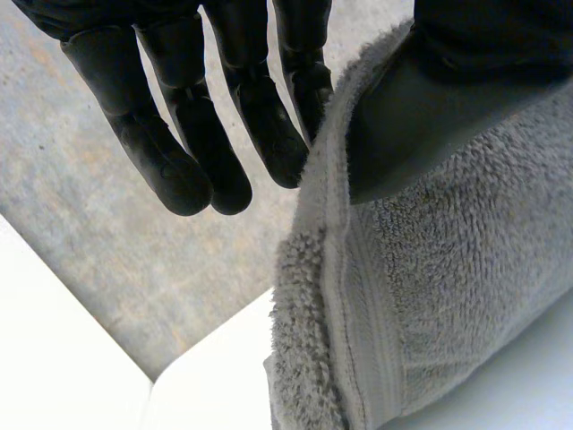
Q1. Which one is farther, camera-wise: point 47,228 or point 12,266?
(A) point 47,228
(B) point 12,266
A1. A

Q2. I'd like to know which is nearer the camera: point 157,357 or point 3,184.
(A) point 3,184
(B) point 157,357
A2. A

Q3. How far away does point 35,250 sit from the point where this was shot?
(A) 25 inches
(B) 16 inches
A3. A

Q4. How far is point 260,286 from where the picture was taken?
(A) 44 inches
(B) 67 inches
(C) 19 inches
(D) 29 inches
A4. D

